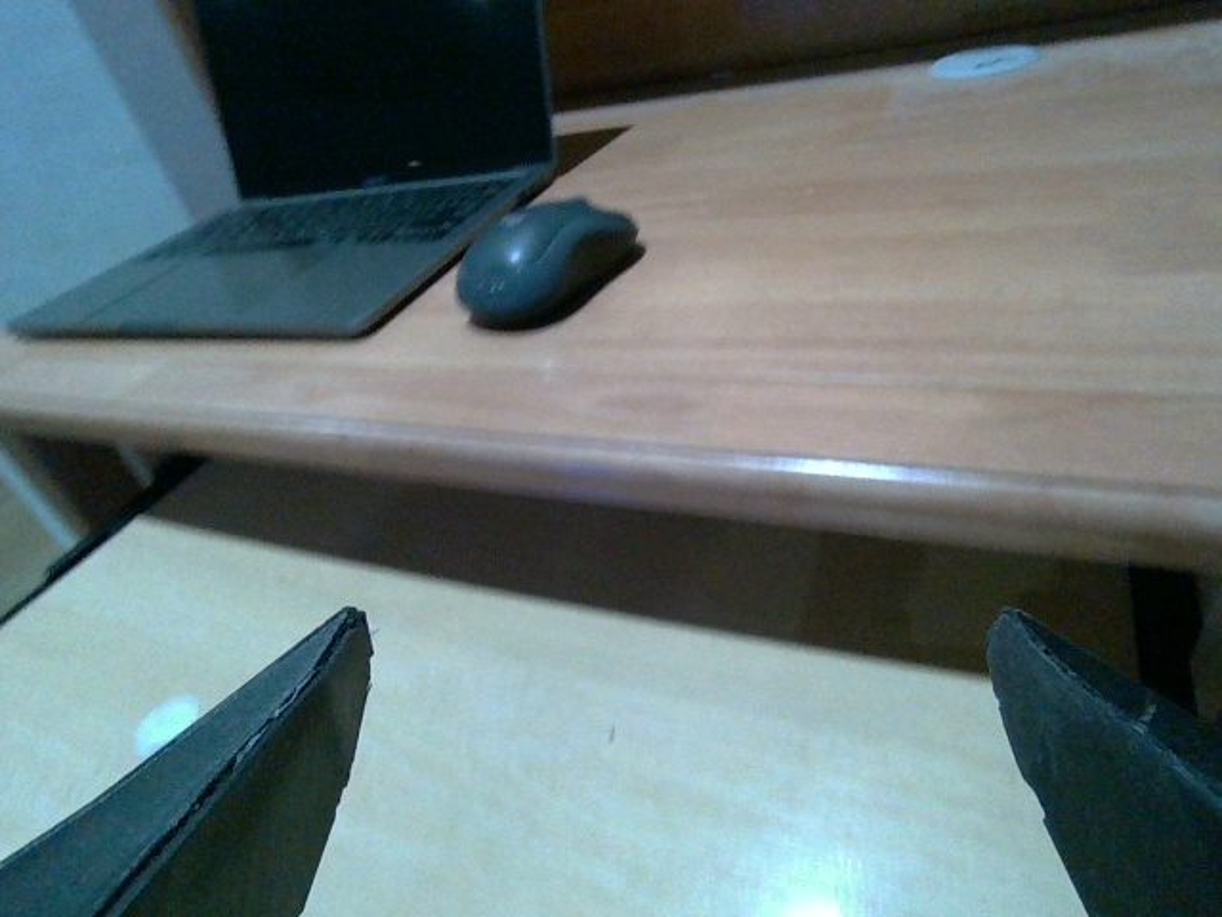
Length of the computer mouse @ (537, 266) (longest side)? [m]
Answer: ~0.08m.
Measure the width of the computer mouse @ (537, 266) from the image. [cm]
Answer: ~5cm.
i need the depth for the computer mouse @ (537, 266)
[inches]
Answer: ~13in.
